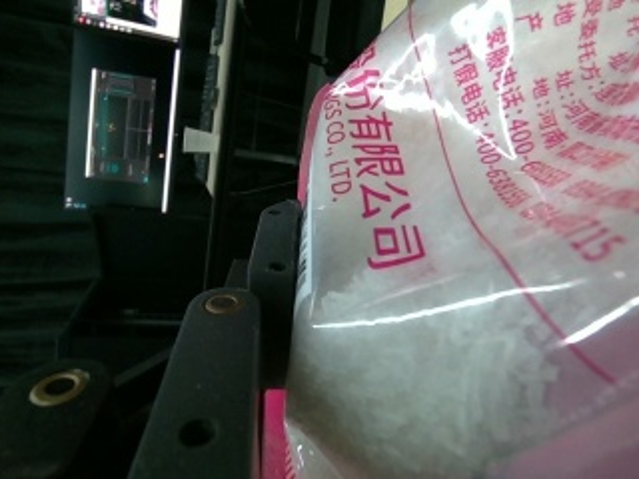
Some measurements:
Out of the spot at (404,446) and the spot at (322,50), the one further from the camera is the spot at (322,50).
The range from the camera to the spot at (226,86) is four feet.
Behind the spot at (432,382), at a greater camera distance, sits the spot at (126,312), by six feet.
